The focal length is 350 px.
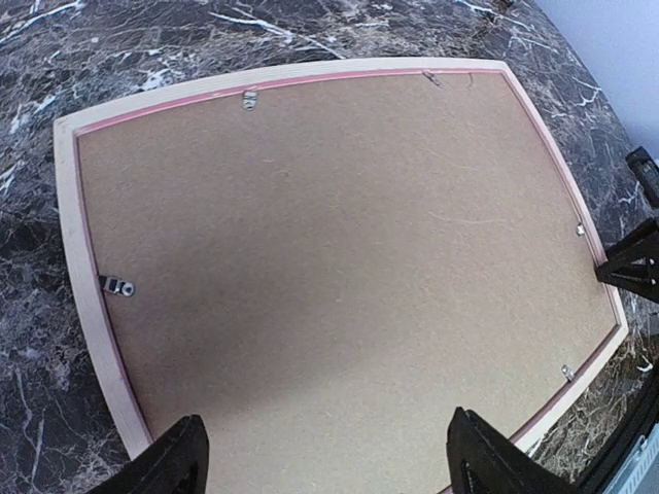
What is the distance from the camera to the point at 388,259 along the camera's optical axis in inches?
8.75

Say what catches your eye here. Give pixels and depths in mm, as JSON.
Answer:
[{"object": "board", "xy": [341, 247], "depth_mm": 216}]

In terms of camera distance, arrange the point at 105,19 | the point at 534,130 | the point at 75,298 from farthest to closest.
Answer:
the point at 534,130 → the point at 105,19 → the point at 75,298

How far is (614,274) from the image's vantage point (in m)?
0.267

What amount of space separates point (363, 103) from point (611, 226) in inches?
13.72

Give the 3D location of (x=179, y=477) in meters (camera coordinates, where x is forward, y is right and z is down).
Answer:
(0.072, -0.036, 0.058)

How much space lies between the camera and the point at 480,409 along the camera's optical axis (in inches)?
8.27

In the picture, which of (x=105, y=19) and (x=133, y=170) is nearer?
(x=133, y=170)

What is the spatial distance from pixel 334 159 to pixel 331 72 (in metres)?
0.083

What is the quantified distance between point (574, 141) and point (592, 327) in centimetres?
24.3

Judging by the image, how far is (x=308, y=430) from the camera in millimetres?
180

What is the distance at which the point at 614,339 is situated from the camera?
0.269 meters

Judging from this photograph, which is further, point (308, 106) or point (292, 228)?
point (308, 106)

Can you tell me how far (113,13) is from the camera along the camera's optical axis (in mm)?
232

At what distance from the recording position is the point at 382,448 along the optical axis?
18.6cm

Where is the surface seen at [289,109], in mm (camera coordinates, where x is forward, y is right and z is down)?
(236, -22, -98)

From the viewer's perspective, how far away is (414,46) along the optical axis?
31.3 cm

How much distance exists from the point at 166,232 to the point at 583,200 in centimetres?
39.7
